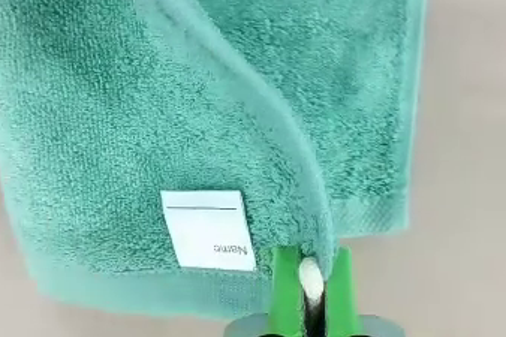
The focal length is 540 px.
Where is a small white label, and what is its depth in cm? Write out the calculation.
Position in the image: (207, 225)
Endpoints: (169, 230), (247, 230)
Size in pixels = 247 − 169 = 78 px
Real size ≈ 3.1 cm
Depth = focal length × real size ÷ size in pixels = 540 × 3.1 ÷ 78 = 21.5 cm
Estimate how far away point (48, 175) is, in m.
0.194
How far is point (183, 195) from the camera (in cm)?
20.3
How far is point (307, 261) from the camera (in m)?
0.134
